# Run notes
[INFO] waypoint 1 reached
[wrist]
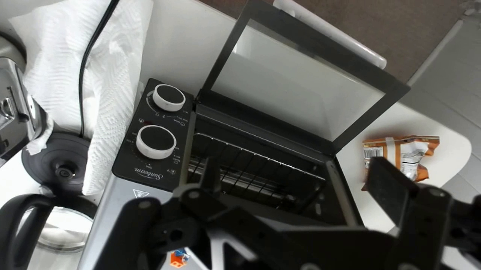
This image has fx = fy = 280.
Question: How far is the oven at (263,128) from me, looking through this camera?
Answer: It's 46.9 centimetres away.

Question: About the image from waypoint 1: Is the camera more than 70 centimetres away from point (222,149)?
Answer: No

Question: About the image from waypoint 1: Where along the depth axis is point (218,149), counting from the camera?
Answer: Approximately 44.7 centimetres.

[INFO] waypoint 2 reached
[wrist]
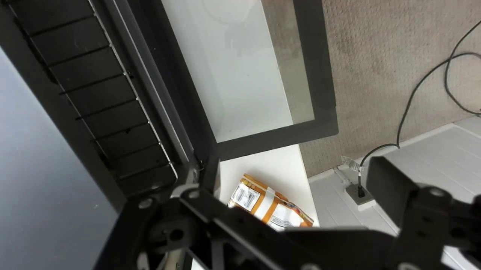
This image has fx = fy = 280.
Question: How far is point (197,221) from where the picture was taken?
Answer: The camera is 10.6 centimetres from point (197,221).

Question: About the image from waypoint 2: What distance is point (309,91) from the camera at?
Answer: I'd say 30.5 centimetres.

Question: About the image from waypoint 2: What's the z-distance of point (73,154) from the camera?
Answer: Depth: 14.2 centimetres.

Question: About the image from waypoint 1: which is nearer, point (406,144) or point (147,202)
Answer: Point (147,202), I think.

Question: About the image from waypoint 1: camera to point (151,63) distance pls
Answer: It's 42.3 centimetres away.

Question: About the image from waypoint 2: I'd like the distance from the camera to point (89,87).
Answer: Roughly 27.9 centimetres.

